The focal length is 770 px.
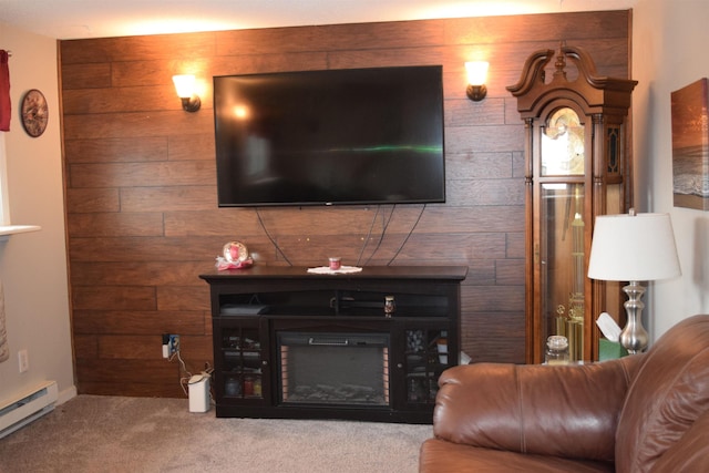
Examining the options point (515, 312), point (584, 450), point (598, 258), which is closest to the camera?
point (584, 450)

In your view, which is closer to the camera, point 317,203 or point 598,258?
point 598,258

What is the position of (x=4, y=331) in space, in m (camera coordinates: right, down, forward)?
(-1.74, 0.48, 3.87)

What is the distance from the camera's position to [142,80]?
15.5 feet

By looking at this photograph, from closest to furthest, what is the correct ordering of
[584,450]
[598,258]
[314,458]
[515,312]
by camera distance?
[584,450]
[598,258]
[314,458]
[515,312]

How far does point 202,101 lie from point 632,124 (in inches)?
98.1

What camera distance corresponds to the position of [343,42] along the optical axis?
14.8ft

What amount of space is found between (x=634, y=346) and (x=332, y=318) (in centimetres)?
171

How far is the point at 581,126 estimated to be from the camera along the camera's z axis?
387 cm

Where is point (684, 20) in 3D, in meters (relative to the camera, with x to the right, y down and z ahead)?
(1.45, -0.95, 3.42)

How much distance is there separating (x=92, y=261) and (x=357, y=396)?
190 cm

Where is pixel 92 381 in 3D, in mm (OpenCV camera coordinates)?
(-1676, 928, 4957)

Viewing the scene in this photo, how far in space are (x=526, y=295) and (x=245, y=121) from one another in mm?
1883

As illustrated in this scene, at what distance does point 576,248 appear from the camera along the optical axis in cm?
394

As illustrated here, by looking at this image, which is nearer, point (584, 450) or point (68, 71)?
point (584, 450)

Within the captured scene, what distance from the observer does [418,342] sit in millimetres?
4219

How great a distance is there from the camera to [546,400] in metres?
2.62

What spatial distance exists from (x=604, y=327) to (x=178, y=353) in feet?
8.61

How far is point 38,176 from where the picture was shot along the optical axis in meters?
4.60

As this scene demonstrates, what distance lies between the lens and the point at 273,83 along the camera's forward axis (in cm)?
447

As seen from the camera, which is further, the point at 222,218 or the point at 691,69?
the point at 222,218

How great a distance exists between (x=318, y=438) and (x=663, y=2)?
277 cm

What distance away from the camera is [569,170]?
392 centimetres
